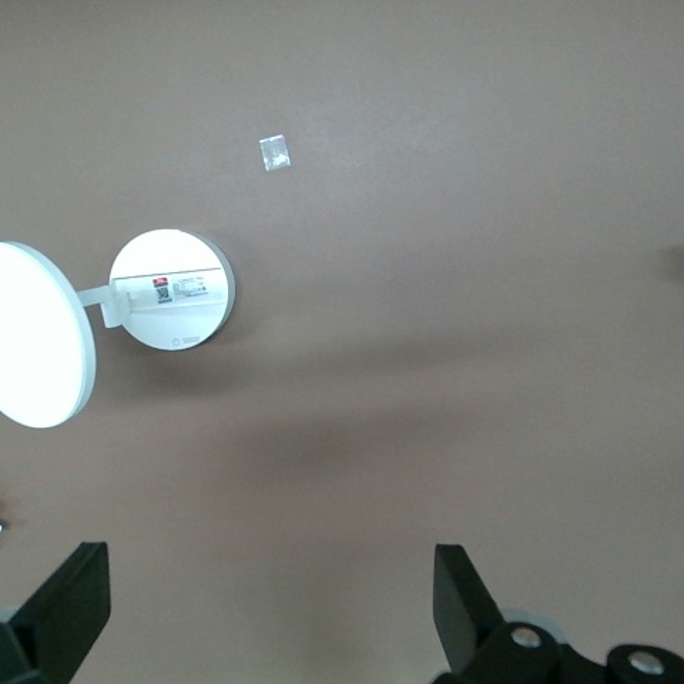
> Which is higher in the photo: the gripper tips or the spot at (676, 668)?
the gripper tips
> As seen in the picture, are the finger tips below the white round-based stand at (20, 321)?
yes
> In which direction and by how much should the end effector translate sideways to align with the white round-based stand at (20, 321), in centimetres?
left: 16.4
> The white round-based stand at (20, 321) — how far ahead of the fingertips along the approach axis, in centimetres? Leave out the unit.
17.4
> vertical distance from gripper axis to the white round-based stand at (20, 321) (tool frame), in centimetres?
up: 6.3
